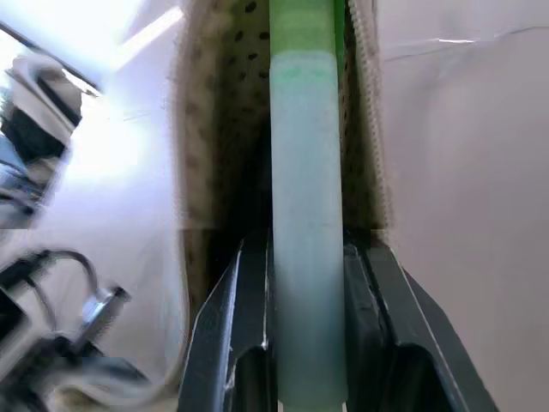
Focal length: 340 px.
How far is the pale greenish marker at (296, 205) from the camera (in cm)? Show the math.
True size ≈ 1.4 cm
Edges: (273, 206), (340, 204)
Size in the image = √((340 − 273)² + (206 − 204)²) = 67 px
Distance = focal length × true size / size in the image = 340 × 1.4 / 67 = 7.1 cm
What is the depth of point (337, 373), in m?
0.066
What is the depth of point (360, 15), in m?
0.074
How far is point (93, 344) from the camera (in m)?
0.191
